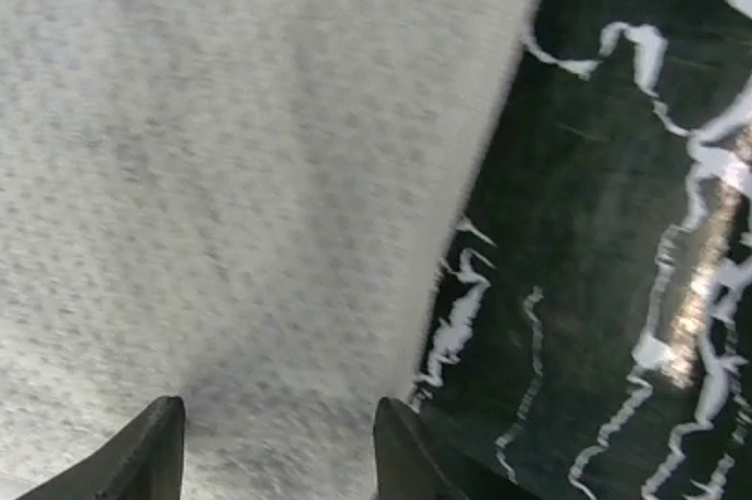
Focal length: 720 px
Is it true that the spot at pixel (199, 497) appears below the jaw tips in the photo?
Yes.
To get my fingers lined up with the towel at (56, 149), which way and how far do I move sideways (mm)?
Left by 45mm.
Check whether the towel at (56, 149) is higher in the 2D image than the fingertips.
Yes.
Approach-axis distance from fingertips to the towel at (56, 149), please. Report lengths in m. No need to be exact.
Roughly 0.04m.
